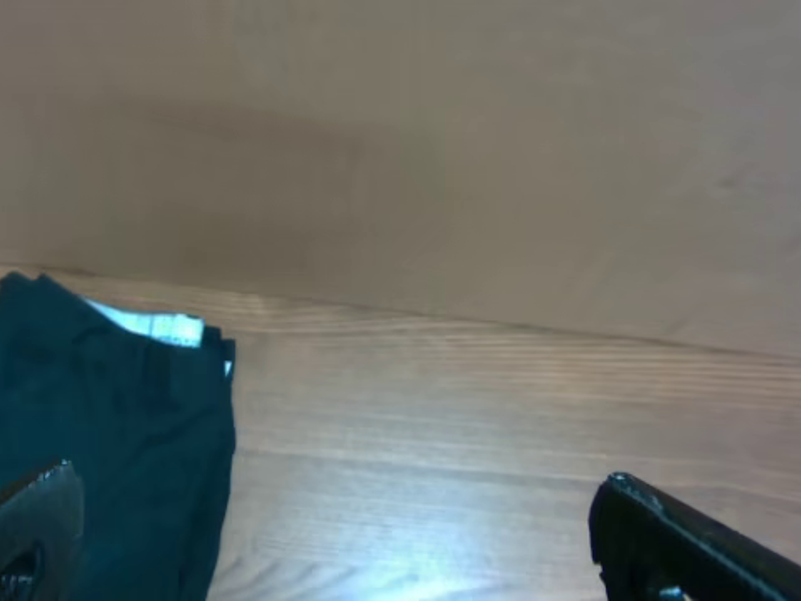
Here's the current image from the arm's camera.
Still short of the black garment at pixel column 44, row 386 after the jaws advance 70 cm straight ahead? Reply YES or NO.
NO
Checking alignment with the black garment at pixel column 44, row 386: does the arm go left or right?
Left
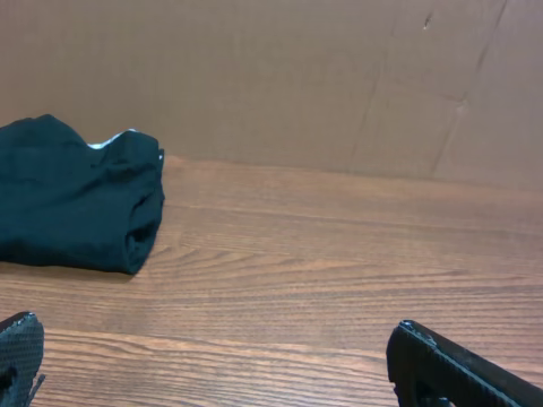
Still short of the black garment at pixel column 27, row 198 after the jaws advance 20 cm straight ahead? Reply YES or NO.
YES
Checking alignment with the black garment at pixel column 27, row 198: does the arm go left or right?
Left
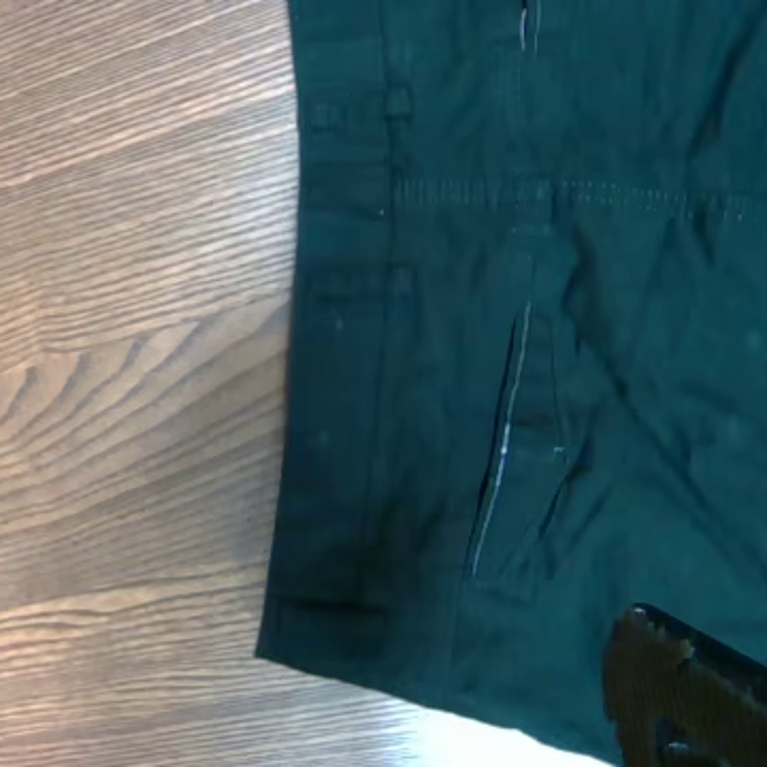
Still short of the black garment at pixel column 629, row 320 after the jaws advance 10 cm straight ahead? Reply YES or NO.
YES
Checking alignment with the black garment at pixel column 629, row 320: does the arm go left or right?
Right
